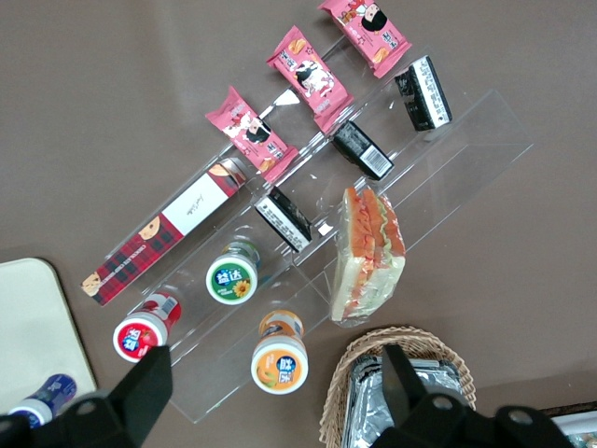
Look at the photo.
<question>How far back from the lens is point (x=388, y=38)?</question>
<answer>About 443 mm</answer>
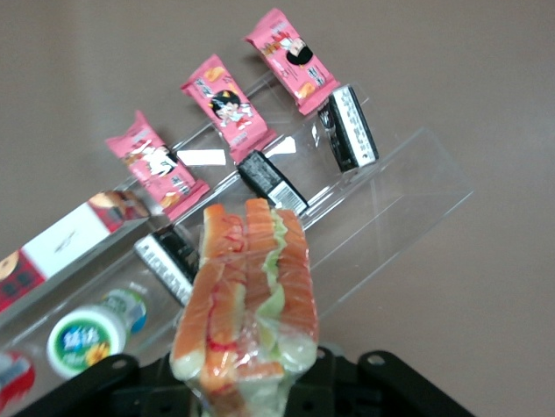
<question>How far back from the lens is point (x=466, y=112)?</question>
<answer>About 465 mm</answer>
